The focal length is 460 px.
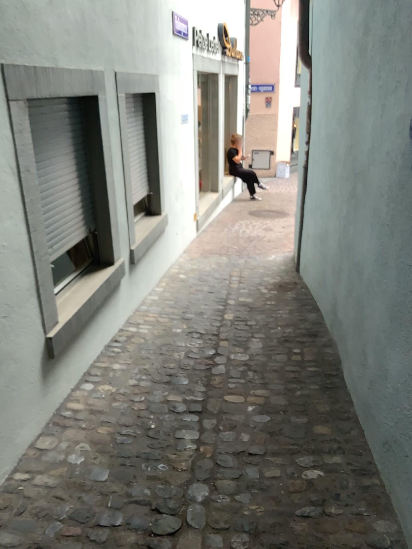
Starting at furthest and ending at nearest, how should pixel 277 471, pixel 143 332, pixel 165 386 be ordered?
pixel 143 332 > pixel 165 386 > pixel 277 471

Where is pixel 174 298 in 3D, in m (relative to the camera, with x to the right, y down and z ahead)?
(-0.29, 0.27, 4.25)

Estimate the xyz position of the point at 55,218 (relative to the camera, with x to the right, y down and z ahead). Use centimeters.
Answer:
(-86, -29, 265)

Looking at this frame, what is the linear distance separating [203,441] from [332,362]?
3.81 feet

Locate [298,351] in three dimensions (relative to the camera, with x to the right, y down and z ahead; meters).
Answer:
(0.66, 0.59, 3.24)

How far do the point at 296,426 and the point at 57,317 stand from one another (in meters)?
1.42

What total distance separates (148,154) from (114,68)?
1.29 meters

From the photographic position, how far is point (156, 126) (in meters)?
4.43

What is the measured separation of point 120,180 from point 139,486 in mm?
2120

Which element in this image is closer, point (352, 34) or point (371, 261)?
point (371, 261)

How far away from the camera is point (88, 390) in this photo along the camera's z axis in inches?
109

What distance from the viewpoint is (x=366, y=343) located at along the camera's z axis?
2385mm

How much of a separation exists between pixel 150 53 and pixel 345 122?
2.04 metres

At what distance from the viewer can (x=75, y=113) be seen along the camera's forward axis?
2.91 m

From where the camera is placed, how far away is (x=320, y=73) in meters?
3.75

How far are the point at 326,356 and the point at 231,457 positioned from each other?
1213 millimetres

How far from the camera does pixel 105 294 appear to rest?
129 inches

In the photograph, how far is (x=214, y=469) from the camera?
2162 millimetres

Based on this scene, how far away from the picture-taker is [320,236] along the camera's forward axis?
3986 mm

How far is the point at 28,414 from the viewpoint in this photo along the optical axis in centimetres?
226

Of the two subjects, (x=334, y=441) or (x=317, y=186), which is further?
(x=317, y=186)

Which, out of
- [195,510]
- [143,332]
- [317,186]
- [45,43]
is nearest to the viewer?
[195,510]

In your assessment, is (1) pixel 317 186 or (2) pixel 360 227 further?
(1) pixel 317 186
